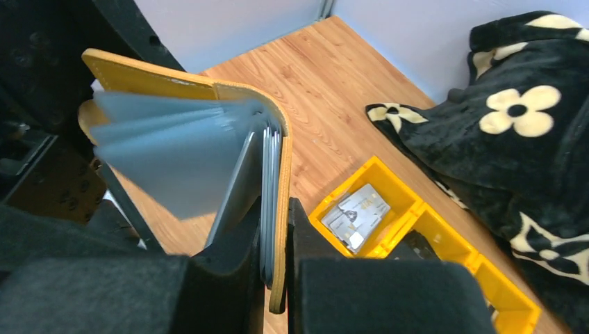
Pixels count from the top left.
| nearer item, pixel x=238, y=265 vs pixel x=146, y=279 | pixel x=146, y=279 |
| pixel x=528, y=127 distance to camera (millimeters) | 478 |
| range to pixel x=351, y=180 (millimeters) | 521 |
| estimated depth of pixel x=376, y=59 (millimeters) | 801 |
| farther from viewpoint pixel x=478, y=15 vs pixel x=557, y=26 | pixel x=478, y=15 |
